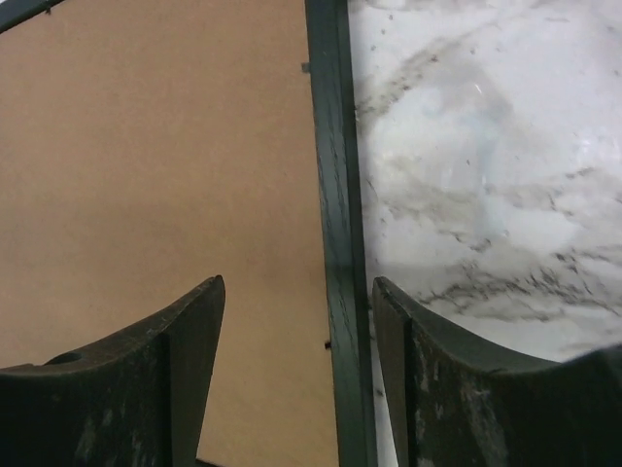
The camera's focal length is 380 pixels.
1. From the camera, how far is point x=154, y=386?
It's about 75 millimetres away.
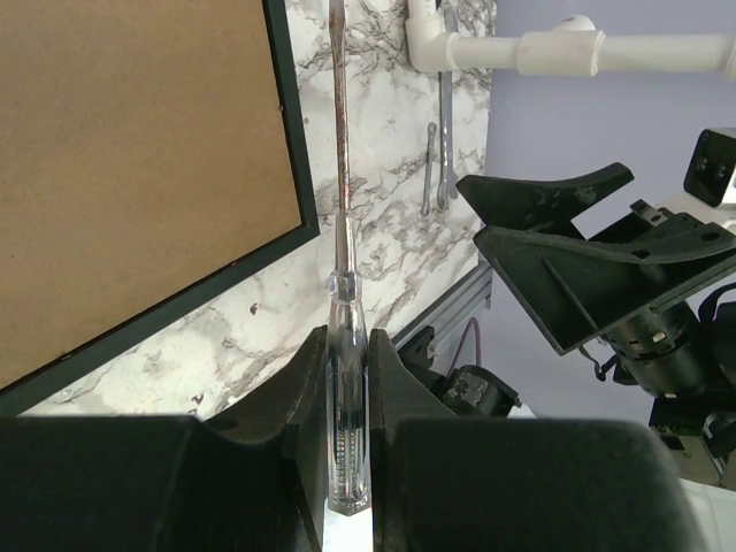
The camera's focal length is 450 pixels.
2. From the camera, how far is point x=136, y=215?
It's about 255 millimetres away.
